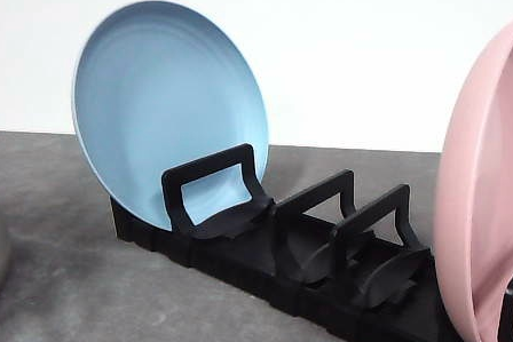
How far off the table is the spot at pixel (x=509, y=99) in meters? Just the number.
0.150

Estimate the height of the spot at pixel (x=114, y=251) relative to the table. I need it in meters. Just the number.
0.000

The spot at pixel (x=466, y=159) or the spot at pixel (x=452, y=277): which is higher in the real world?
spot at pixel (x=466, y=159)

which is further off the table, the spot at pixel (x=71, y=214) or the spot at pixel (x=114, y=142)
spot at pixel (x=114, y=142)

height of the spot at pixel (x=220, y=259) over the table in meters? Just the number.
0.016

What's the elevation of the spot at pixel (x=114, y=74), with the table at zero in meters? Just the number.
0.143

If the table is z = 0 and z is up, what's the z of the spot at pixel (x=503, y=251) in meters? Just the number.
0.050

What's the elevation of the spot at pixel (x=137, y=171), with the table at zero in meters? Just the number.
0.068

